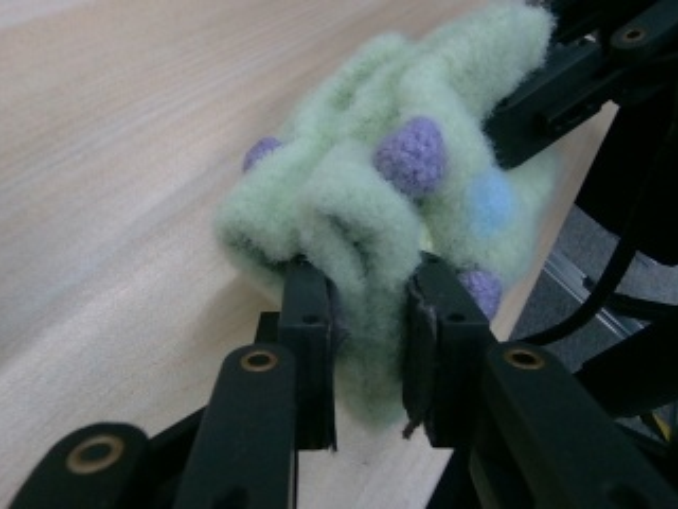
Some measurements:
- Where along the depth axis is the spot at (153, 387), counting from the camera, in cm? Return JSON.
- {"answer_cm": 11.3}
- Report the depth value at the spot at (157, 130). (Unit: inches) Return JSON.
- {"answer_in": 5.8}
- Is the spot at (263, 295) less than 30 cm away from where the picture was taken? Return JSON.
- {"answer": true}
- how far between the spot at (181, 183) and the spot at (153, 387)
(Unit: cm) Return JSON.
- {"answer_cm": 6.2}
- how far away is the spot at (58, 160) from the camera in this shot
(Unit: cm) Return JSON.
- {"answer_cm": 12.8}
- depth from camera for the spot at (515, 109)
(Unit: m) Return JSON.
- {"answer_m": 0.109}
